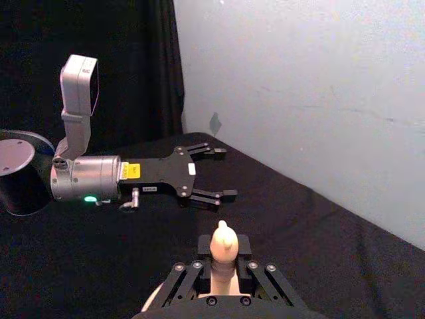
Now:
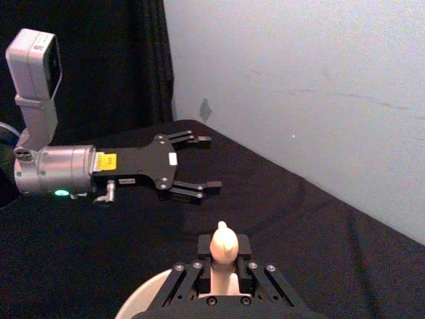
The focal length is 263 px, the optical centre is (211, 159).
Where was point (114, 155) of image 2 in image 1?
[138, 164]
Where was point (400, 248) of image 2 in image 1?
[405, 255]
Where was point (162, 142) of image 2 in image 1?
[181, 153]
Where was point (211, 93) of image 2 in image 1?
[221, 107]
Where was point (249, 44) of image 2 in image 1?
[258, 62]
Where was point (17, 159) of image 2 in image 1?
[54, 168]
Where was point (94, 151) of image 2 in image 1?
[120, 161]
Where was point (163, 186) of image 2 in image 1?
[183, 194]
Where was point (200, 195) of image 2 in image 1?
[218, 203]
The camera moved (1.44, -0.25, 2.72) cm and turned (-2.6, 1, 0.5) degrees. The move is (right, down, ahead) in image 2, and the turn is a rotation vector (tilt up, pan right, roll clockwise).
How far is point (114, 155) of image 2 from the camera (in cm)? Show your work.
Same point in image 1: (138, 164)
Lens distortion: small
With the camera's turn undone = (138, 164) rotated by (2.6, -1, -0.5) degrees = (133, 153)
Shift in x = 133 - 114 = 19 px
Pixels from centre = 133 - 211 = -78 px
Depth = (focal length × move right - pixels from centre × move ahead) / shift = (263 × 1.44 - (-78) × 2.72) / 19 = (378.72 - (-212.16)) / 19 = 590.88 / 19 = 31.1 cm
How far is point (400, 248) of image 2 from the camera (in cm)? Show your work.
Same point in image 1: (405, 255)
Lens distortion: small
With the camera's turn undone = (405, 255) rotated by (2.6, -1, -0.5) degrees = (396, 239)
Shift in y = 239 - 248 = -9 px, too small to triangulate
Estimated depth ≈ 35.2 cm
